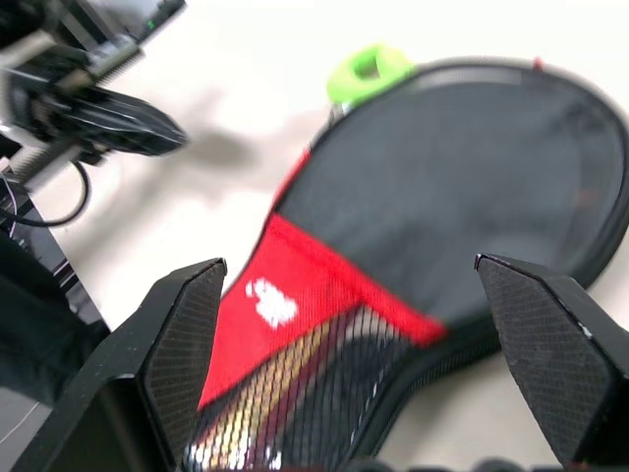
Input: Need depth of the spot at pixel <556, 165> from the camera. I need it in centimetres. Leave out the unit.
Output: 17.3
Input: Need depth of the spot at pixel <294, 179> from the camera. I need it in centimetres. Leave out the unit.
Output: 23.6
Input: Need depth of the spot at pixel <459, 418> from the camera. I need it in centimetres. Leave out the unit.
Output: 14.5
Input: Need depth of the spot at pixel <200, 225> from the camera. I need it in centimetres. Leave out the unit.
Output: 28.0
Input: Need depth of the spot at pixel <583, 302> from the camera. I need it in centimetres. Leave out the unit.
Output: 7.2
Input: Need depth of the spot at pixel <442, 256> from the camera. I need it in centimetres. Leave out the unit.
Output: 17.6
